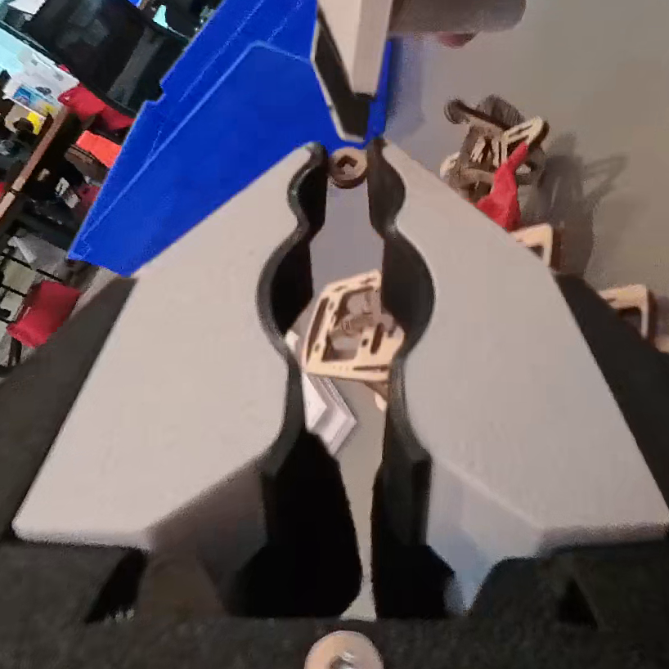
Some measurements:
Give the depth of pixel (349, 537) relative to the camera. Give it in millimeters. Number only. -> 265
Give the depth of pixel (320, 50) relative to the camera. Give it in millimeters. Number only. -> 152
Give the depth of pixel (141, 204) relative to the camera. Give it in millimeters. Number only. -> 474
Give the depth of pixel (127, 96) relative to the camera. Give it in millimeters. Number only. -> 2619
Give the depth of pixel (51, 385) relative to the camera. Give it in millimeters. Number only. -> 82
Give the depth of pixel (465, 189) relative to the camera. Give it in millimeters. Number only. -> 247
